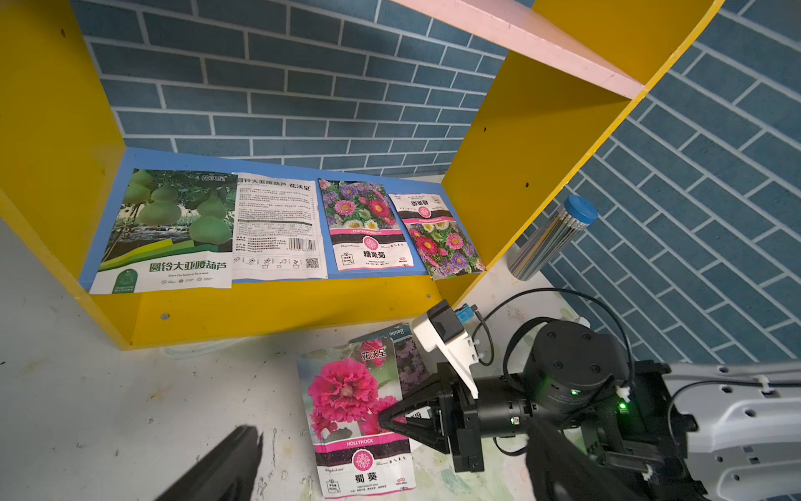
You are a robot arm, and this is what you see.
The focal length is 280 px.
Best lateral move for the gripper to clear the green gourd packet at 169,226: right.
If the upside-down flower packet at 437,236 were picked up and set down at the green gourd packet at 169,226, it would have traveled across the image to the left.
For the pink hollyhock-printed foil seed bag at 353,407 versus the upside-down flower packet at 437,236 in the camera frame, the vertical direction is down.
